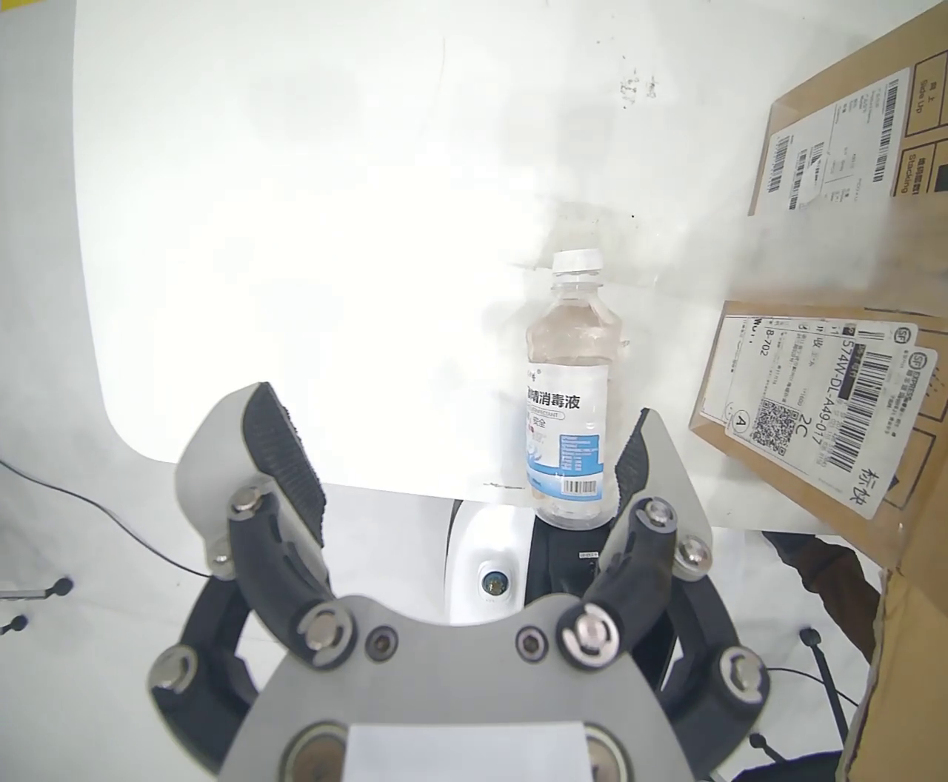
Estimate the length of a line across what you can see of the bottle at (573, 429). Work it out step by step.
Real size ≈ 17.8 cm
Edge pixels: (573, 250), (573, 529)
Apparent size = 529 − 250 = 279 px
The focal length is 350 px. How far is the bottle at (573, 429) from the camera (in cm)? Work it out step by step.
Depth = focal length × real size / apparent size = 350 × 17.8 / 279 = 22.3 cm
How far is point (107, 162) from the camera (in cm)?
24.1
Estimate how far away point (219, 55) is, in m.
0.218
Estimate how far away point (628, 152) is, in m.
0.226
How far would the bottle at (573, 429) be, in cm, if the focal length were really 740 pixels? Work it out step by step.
Depth = focal length × real size / apparent size = 740 × 17.8 / 279 = 47.2 cm
